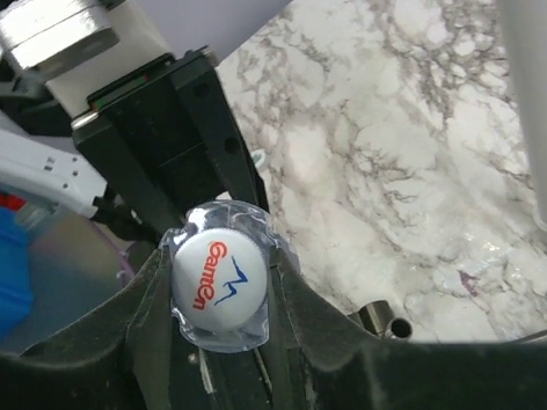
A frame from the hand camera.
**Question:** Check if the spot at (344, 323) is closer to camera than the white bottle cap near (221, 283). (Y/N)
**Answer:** Y

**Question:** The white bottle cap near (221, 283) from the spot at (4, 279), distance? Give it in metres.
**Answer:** 0.768 metres

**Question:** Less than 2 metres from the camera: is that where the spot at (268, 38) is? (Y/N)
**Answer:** Y

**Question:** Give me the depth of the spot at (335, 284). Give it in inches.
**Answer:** 19.5 inches

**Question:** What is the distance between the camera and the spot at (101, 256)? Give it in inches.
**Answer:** 28.4 inches

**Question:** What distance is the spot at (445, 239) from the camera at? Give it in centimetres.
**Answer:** 45.3 centimetres

